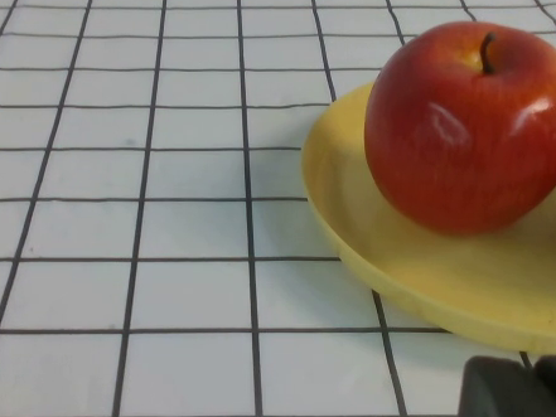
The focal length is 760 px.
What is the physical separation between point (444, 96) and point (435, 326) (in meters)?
0.084

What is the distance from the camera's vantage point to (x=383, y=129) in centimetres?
29.5

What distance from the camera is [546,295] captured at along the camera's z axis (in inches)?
11.69

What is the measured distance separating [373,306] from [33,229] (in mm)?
147

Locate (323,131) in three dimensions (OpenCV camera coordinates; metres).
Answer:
(0.021, -0.035, 0.357)

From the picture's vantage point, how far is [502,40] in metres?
0.295

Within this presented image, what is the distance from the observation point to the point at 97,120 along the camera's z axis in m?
0.390

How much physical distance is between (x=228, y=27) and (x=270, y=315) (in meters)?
0.246

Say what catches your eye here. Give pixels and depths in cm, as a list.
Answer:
- yellow plate [435, 274]: 30.3 cm
- apple [472, 124]: 27.3 cm

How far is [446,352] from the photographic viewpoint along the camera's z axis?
0.276 metres

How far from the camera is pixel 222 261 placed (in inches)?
12.18

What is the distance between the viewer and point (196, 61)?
443 mm

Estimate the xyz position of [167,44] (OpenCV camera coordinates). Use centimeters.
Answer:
(-6.6, -9.7, 45.7)

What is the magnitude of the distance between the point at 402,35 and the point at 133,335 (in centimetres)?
28.0

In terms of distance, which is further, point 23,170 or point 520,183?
point 23,170

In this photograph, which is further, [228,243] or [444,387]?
[228,243]

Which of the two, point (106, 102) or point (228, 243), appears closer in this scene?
point (228, 243)

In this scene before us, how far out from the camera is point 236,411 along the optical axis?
0.824 ft
